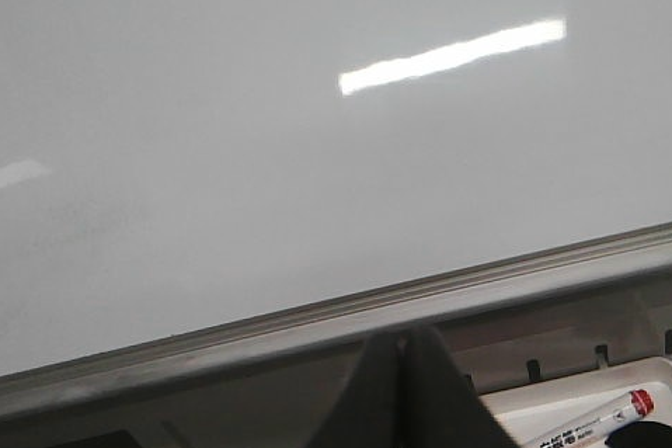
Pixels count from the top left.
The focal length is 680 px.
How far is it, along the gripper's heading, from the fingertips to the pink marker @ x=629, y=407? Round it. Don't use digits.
twenty-three centimetres
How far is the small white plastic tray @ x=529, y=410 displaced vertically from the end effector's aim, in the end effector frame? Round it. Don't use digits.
down by nineteen centimetres
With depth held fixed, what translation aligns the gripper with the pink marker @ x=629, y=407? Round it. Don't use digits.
right by thirteen centimetres, down by eighteen centimetres
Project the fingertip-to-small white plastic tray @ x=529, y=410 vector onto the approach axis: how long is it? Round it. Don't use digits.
twenty-four centimetres
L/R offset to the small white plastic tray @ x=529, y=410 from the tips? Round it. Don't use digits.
right by eight centimetres
